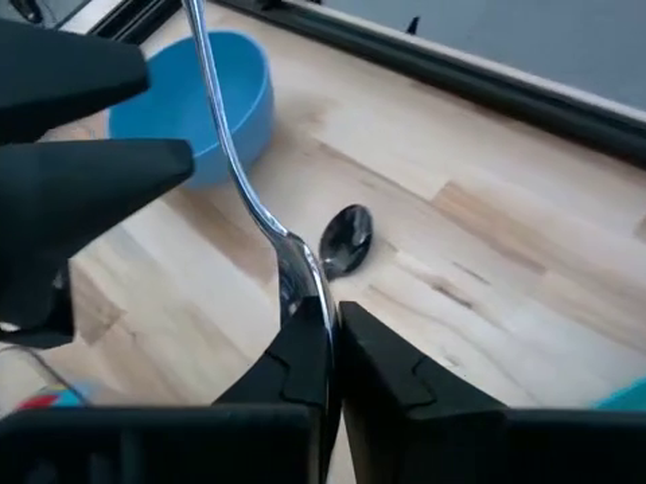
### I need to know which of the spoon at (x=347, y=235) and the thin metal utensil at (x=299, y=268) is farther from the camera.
the spoon

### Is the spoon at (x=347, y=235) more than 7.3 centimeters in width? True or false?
false

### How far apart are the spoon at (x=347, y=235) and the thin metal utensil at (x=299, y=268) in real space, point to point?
215 millimeters

